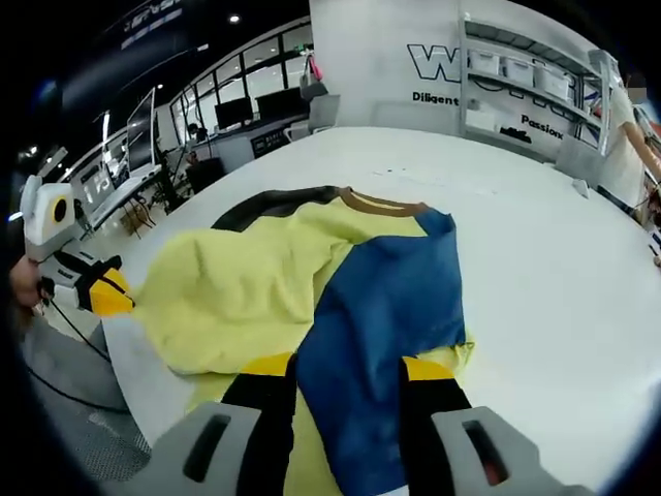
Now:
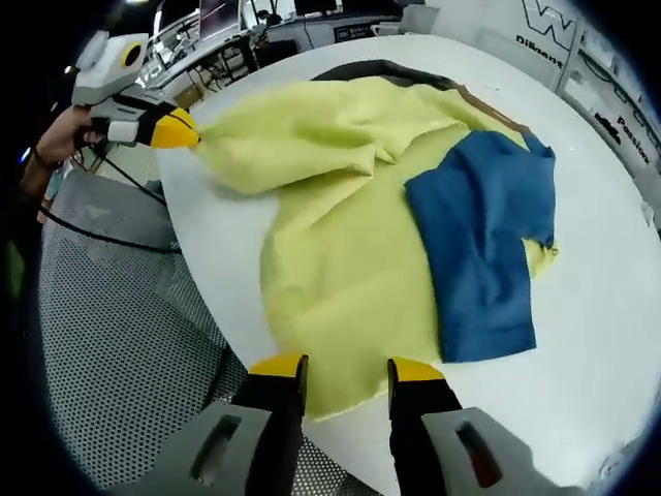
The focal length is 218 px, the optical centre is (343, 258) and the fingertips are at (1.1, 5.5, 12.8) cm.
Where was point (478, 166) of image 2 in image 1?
[351, 299]
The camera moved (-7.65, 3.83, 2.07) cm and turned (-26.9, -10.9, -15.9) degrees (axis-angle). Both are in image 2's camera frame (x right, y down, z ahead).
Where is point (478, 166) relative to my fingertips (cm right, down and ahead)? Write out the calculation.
In image 1: (351, 299)
Lens distortion: too large to triangulate
Estimated depth ≈ 15.6 cm
Right of the camera ≈ 12.2 cm
Down from the camera ≈ -8.2 cm
From the fingertips = (right, down, depth) − fingertips = (12.2, -8.2, 15.6) − (1.1, 5.5, 12.8) = (11.1, -13.7, 2.8) cm
Between the fingers? no
